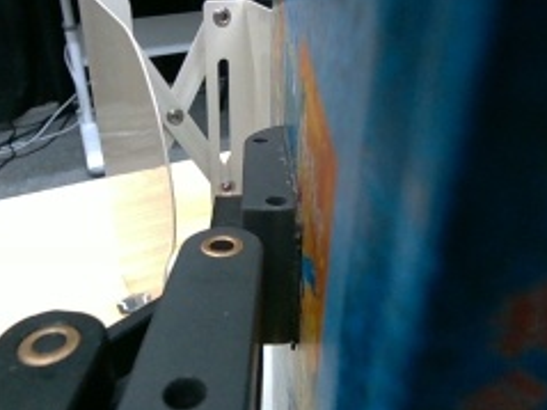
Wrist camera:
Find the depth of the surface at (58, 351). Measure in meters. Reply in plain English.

The estimated depth of the surface at (58, 351) from the camera is 0.064 metres.

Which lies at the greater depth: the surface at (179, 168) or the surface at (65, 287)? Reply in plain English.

Out of the surface at (179, 168) and the surface at (65, 287), the one further from the camera is the surface at (179, 168).

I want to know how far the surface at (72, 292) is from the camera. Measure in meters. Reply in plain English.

The surface at (72, 292) is at a depth of 0.297 metres.

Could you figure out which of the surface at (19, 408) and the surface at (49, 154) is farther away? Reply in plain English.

Of the surface at (19, 408) and the surface at (49, 154), the one sitting further away is the surface at (49, 154).

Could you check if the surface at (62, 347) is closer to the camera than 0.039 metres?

no

